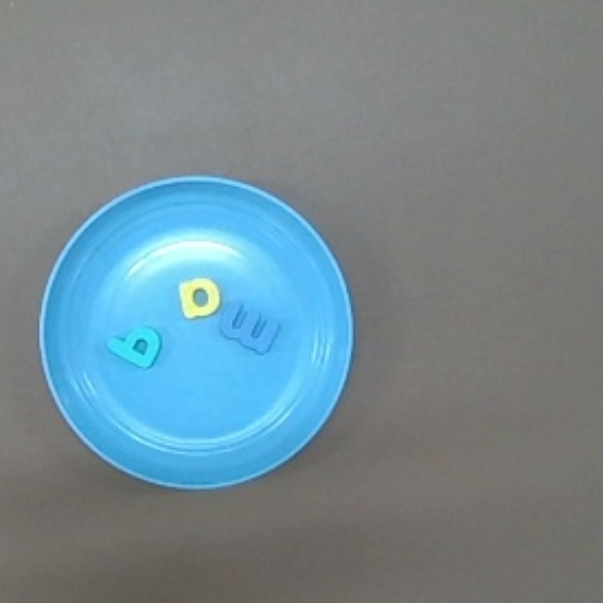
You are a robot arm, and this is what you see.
Input: I'm about to grab the blue plate. How wide is it?
Output: Around 7.7 inches
